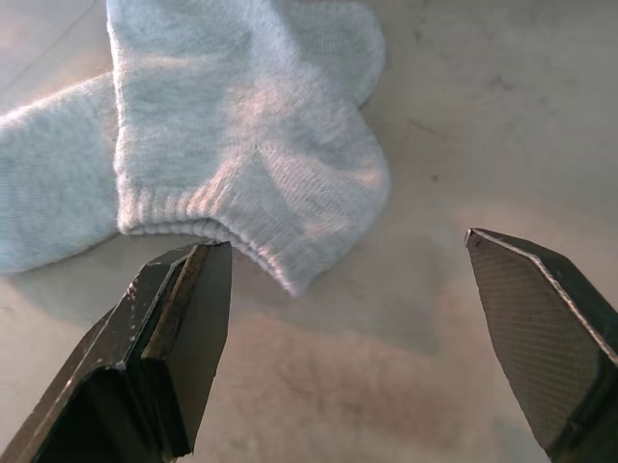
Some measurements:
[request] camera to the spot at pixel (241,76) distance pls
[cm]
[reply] 15.6
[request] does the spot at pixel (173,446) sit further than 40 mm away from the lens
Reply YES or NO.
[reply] YES.
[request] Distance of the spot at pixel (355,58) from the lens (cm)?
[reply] 15.9
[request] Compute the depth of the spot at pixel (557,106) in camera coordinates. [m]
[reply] 0.139
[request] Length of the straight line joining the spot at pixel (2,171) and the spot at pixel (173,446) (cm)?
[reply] 14.2
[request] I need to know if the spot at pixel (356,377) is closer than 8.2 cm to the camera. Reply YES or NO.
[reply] NO.
